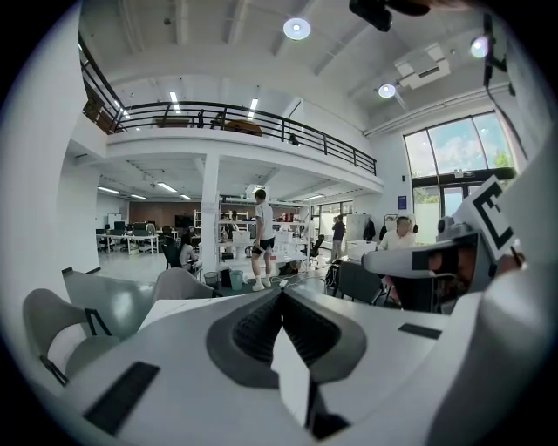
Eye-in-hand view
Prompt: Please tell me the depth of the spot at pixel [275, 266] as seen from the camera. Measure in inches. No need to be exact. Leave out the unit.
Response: 120

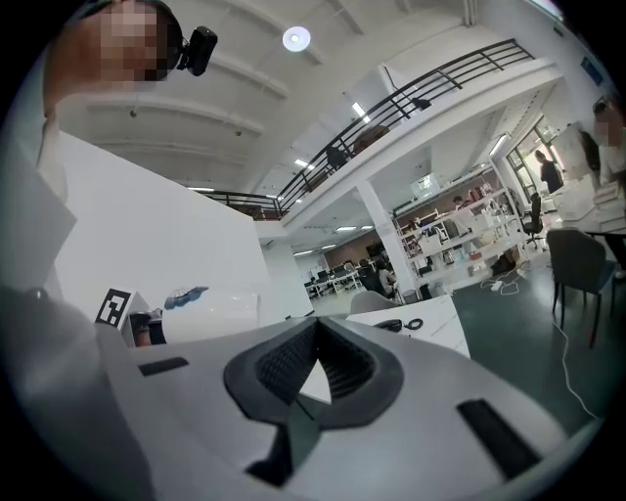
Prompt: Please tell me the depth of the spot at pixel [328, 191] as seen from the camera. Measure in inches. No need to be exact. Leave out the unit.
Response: 118

